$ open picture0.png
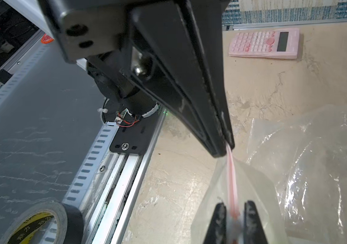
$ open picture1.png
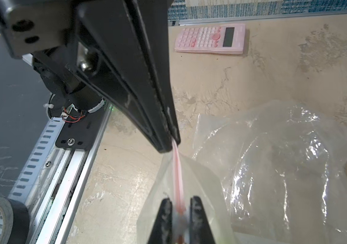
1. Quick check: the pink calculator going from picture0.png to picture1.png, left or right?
left
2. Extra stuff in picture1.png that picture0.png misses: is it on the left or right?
right
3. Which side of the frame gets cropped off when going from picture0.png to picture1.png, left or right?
left
